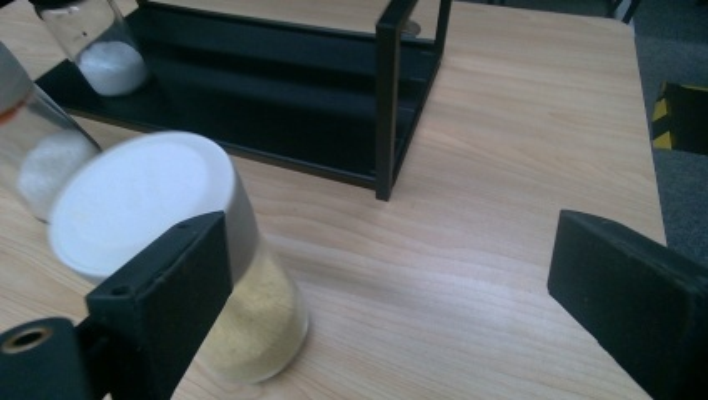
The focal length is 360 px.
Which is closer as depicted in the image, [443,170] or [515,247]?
[515,247]

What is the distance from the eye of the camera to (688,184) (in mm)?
995

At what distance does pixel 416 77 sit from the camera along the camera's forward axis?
1.160 ft

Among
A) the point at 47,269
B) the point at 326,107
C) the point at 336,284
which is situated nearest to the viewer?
the point at 336,284

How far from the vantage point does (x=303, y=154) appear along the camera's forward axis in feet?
0.979

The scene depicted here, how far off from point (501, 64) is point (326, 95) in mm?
177

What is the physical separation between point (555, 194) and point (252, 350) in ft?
0.741

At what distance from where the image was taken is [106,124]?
35.3cm

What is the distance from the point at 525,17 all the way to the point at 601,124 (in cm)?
18.0

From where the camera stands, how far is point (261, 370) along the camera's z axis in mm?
166

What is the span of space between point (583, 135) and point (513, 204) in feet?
0.393

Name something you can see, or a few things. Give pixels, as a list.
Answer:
- yellow jar (261,322)

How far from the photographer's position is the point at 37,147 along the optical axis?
0.206 m

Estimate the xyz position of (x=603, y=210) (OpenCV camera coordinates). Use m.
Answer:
(0.172, 0.007, 0.248)

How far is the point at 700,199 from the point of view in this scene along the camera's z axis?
0.963m

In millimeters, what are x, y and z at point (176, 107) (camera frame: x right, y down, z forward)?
(-171, -90, 349)

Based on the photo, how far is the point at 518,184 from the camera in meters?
0.265

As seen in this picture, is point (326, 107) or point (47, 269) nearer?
point (47, 269)
